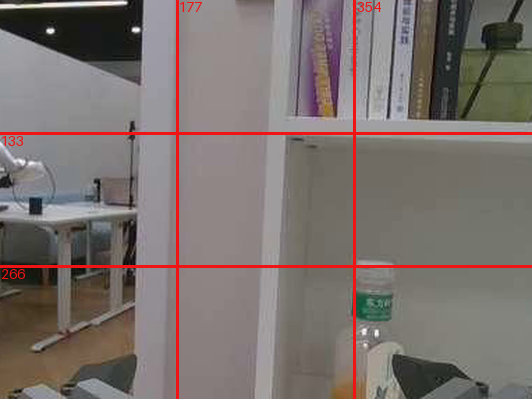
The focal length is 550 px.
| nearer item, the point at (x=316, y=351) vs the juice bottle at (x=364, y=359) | juice bottle at (x=364, y=359) |
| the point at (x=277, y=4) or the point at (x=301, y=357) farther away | point at (x=301, y=357) |
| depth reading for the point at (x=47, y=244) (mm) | 4458 |
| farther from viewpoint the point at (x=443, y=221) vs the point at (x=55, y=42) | point at (x=55, y=42) |
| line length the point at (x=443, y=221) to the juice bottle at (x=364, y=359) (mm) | 284 |
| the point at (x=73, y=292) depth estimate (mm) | 4341 |
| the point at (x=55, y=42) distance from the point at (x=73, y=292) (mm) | 3540 |
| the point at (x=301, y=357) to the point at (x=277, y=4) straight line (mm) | 492 |
